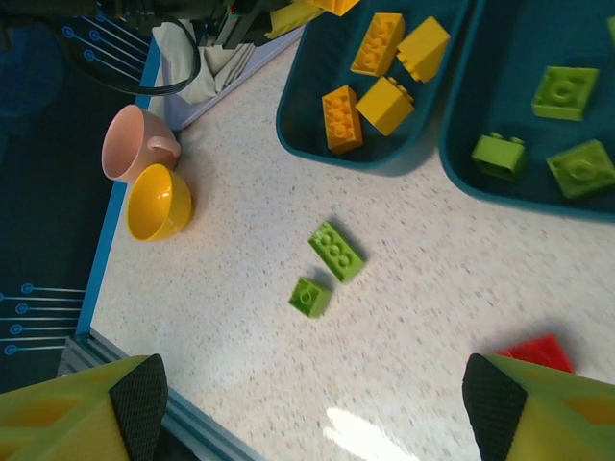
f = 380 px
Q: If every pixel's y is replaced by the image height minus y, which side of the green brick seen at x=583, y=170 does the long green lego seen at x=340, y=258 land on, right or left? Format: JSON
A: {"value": "left"}
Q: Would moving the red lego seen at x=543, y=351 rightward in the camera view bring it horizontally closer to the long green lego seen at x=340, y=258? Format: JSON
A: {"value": "no"}
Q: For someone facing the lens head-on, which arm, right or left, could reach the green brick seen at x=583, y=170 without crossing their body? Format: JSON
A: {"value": "left"}
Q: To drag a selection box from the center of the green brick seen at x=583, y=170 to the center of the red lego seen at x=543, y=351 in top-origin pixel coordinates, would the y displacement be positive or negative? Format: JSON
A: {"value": "positive"}
